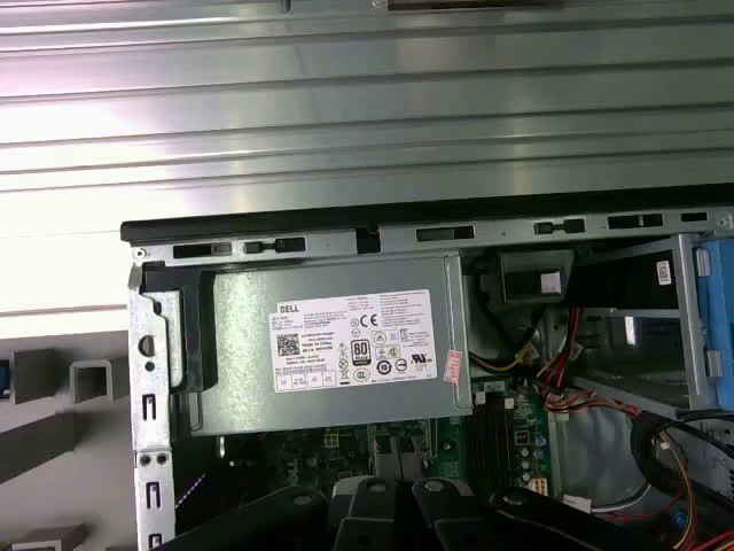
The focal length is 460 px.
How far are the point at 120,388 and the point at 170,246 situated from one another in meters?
0.185

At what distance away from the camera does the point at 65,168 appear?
1.228 feet

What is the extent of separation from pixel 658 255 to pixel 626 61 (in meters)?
0.248

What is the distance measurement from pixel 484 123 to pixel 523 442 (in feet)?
0.860

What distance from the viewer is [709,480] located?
35.7 cm

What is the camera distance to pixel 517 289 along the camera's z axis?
0.223 meters

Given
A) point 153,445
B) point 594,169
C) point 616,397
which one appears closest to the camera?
point 153,445

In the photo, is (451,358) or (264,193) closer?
(451,358)

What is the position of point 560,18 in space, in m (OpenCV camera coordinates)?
(0.169, -0.229, 0.392)

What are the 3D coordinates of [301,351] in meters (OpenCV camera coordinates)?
(-0.031, 0.033, 0.215)

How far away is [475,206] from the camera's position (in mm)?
211

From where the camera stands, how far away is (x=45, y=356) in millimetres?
351

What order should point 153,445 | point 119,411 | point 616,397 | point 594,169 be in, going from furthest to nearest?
point 594,169
point 119,411
point 616,397
point 153,445

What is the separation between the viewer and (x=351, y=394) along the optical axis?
214mm

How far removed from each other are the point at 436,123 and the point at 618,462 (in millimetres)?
320

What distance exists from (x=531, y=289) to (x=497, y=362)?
14.4 centimetres

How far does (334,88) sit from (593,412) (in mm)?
347

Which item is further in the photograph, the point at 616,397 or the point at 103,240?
the point at 103,240

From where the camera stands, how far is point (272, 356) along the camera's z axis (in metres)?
0.214

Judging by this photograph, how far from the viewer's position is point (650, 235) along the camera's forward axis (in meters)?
0.218

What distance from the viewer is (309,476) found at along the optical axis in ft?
1.130

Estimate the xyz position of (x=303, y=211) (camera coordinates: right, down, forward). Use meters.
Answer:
(-0.029, -0.032, 0.208)
